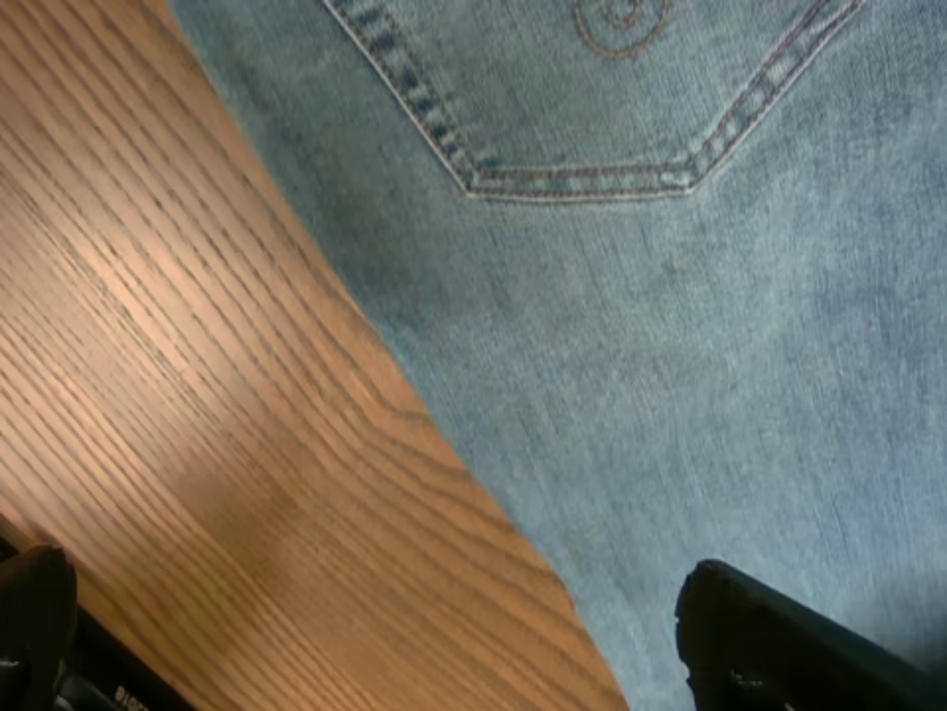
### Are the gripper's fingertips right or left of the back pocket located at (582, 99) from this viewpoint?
left

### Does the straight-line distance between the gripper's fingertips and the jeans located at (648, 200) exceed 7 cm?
yes

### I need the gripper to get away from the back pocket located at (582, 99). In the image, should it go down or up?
down

